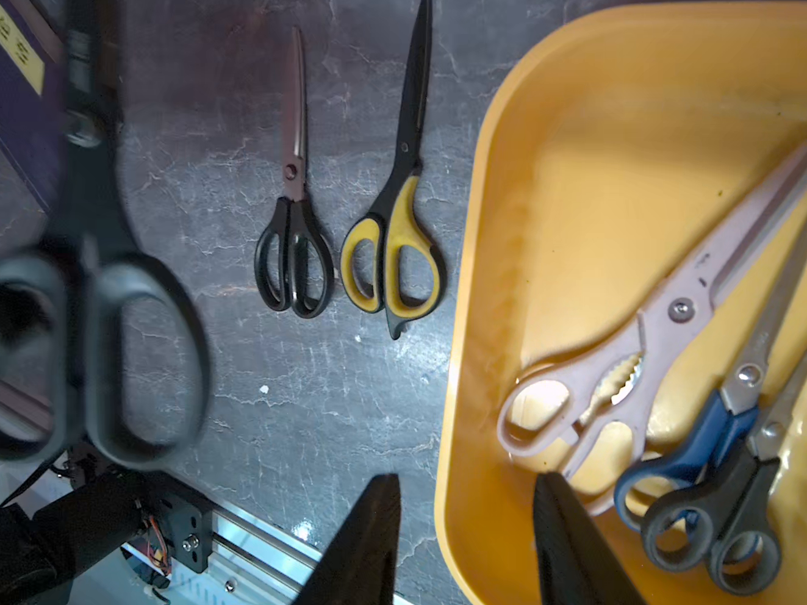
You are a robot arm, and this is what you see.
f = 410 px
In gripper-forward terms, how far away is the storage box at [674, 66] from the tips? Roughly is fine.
5 in.
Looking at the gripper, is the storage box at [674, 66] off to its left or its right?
Right.
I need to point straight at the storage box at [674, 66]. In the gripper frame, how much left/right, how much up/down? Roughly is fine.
Right by 3 in, then up by 3 in.
